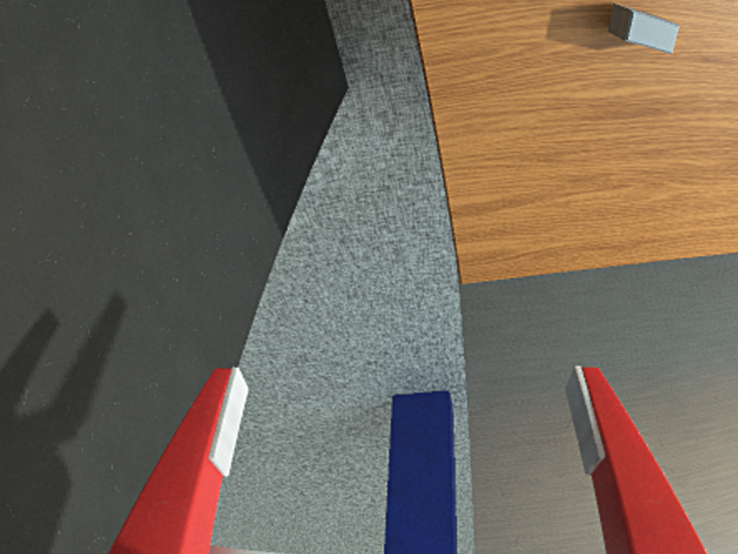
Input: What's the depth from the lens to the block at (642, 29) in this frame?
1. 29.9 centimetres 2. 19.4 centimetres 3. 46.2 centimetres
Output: 2.
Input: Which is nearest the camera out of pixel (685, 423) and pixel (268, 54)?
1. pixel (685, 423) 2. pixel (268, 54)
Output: 1.
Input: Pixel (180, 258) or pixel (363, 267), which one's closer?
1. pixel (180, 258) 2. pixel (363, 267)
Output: 1.
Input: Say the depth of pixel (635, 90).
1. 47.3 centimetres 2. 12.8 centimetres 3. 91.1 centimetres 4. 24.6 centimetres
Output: 4.
